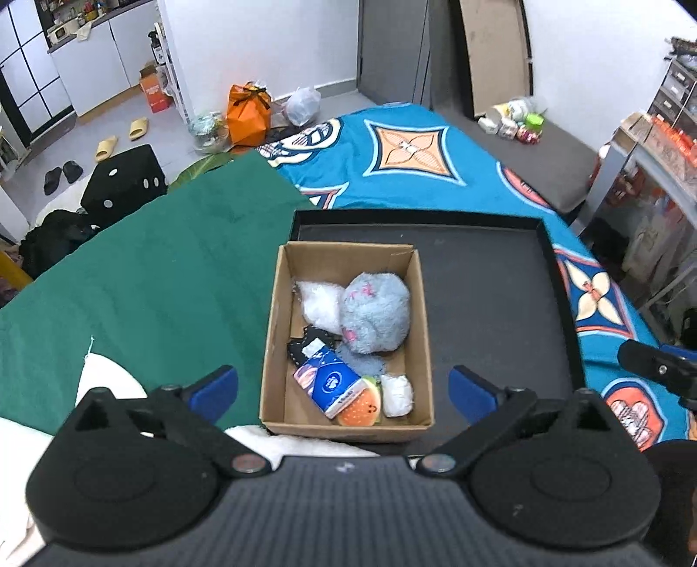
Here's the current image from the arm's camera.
Looking through the camera, pixel (113, 357) is about 15 in away.
Of pixel (230, 144) and pixel (292, 443), nearest the camera position is pixel (292, 443).
From the camera's viewpoint, the farther of pixel (253, 77) and pixel (167, 304) is pixel (253, 77).
Of pixel (312, 19) and pixel (395, 87), the shallower in depth is pixel (312, 19).
